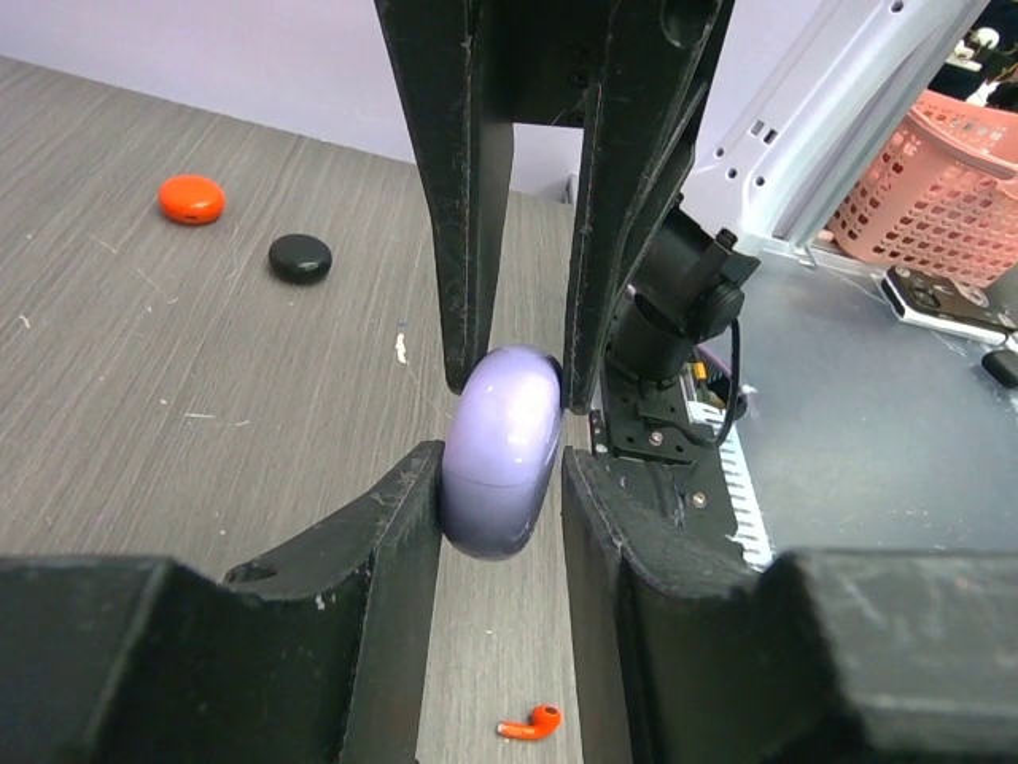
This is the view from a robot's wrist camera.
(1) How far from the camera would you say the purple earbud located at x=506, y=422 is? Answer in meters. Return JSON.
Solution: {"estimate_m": 0.120}
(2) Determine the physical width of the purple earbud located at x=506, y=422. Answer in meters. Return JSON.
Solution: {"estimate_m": 0.021}
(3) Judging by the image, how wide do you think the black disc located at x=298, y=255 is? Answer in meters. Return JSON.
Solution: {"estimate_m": 0.047}
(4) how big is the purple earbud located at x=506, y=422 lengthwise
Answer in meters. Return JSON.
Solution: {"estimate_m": 0.045}
